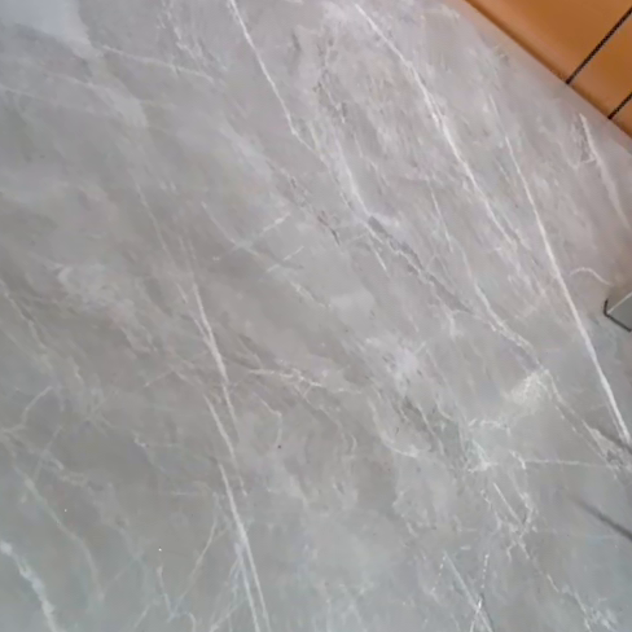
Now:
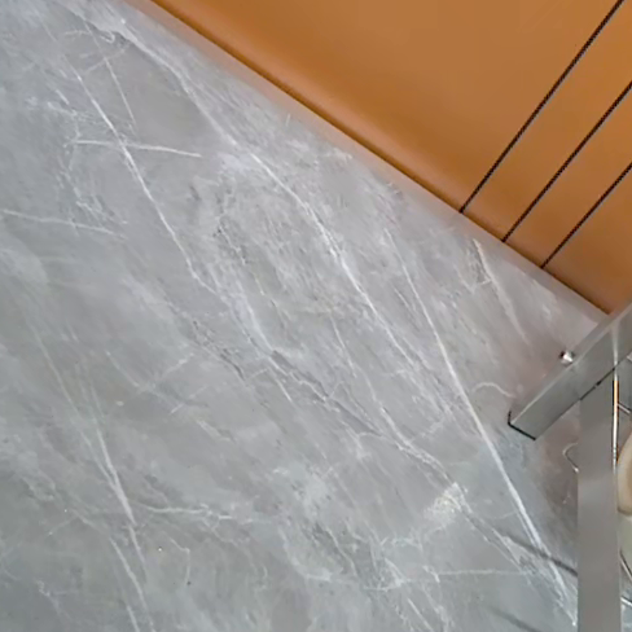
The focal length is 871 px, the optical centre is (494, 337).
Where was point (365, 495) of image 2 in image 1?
[456, 374]
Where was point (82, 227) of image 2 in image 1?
[182, 71]
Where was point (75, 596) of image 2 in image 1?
[169, 449]
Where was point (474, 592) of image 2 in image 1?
[560, 482]
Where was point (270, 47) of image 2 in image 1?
out of view
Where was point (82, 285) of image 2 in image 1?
[181, 133]
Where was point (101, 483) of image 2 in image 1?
[196, 339]
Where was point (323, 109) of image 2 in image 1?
out of view
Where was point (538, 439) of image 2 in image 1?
out of view
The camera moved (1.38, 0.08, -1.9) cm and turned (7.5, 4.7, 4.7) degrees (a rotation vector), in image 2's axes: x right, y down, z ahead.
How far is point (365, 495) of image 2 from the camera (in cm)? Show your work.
In image 1: (456, 374)
Lens distortion: small, but non-square pixels can throw off triangulation
Depth by eye: about 40.2 cm
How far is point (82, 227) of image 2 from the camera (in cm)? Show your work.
In image 1: (182, 71)
Lens distortion: small, but non-square pixels can throw off triangulation
Depth by eye: about 39.4 cm
